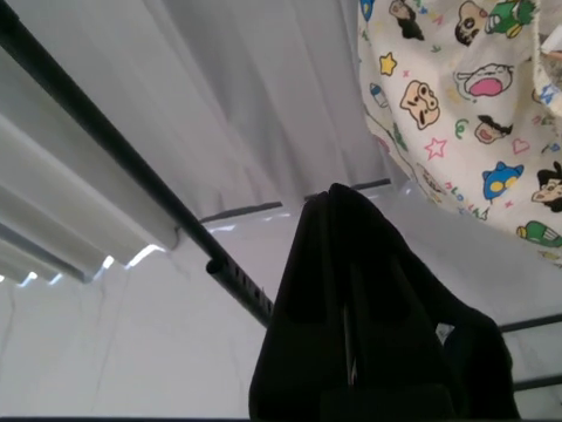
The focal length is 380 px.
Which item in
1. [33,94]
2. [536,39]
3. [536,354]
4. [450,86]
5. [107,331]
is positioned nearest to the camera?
[536,39]

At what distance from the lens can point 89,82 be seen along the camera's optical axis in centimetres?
107.0

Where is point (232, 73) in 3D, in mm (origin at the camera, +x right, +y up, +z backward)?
(-132, 377, -1046)

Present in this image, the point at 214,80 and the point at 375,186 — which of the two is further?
the point at 375,186

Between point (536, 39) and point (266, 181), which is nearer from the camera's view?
point (536, 39)

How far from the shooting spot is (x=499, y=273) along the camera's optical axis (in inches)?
41.36

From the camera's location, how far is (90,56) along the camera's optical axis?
1.012 m

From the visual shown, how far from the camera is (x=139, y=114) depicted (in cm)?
116.0

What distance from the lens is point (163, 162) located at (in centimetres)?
132.1

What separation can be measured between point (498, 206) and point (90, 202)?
4.157 feet

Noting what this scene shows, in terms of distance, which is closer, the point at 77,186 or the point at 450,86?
the point at 450,86

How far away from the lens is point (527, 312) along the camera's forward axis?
972 millimetres

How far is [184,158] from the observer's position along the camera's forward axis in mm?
1307

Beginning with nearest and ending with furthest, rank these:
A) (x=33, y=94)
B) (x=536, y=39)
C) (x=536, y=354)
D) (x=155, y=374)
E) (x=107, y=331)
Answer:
(x=536, y=39), (x=536, y=354), (x=33, y=94), (x=155, y=374), (x=107, y=331)

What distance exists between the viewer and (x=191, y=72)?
1022mm

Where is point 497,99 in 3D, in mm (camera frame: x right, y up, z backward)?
(195, 101, -333)

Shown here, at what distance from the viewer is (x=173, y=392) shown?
118.4 cm

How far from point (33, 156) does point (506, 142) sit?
122.7 centimetres

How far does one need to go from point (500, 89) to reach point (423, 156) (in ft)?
0.373

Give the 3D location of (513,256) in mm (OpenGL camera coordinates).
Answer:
(674, -131, -1064)

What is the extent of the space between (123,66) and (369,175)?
0.839 m

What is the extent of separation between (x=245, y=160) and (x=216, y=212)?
0.327 m

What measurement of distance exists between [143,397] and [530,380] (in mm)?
1101
